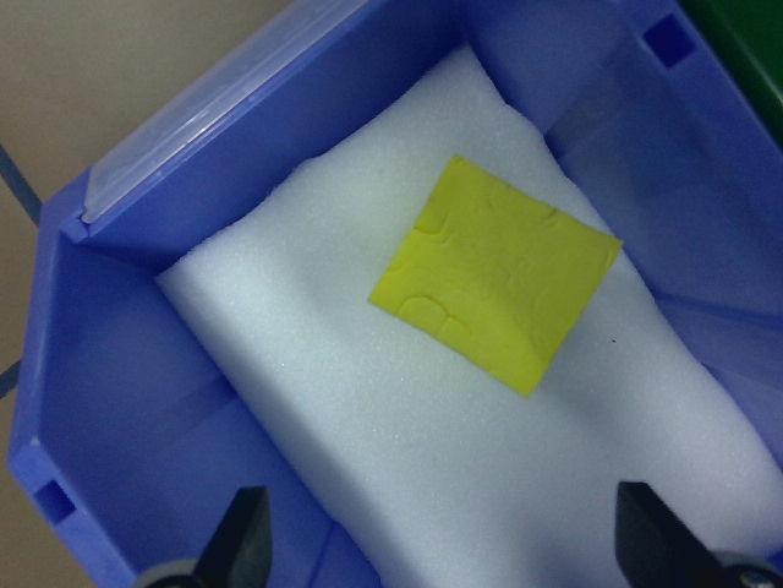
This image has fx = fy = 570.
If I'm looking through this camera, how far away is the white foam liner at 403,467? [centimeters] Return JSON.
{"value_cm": 25.0}
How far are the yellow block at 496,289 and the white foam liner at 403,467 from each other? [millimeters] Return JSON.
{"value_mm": 107}
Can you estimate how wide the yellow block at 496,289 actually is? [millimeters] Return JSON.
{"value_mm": 61}
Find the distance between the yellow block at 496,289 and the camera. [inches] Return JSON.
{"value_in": 7.2}
